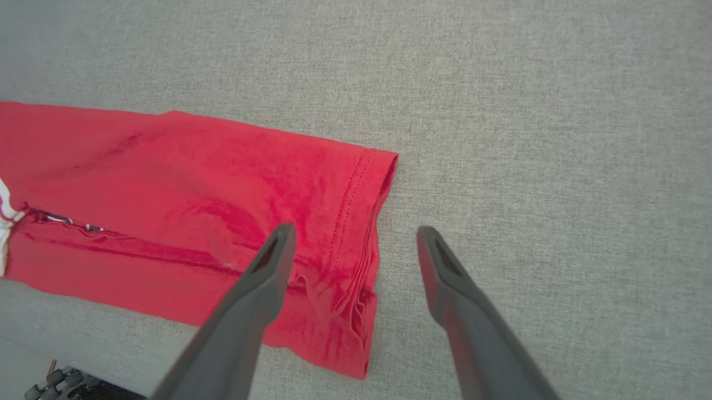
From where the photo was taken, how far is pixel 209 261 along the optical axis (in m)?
0.194

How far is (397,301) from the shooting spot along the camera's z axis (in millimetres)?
175

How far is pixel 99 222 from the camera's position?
0.208m

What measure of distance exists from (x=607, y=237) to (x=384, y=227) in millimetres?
116

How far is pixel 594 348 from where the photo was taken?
15.5 cm

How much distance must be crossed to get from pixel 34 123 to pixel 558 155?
0.387m

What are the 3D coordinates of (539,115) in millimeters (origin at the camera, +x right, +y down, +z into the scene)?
(104, -48, 174)

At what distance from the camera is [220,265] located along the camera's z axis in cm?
19.1

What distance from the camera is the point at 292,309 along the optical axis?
0.179m

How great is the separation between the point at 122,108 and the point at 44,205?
96 millimetres

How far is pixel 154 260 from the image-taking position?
7.86 inches

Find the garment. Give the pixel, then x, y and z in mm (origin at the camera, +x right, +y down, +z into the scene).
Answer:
(208, 218), at (-95, 12, 192)

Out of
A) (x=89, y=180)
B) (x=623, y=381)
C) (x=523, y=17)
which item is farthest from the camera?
(x=89, y=180)

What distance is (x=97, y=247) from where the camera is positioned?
0.210m

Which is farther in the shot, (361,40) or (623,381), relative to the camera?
(361,40)

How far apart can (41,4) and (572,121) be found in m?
0.497

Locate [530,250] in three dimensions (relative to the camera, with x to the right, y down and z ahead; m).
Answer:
(0.094, 0.027, 0.165)

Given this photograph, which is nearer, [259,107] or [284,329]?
[284,329]
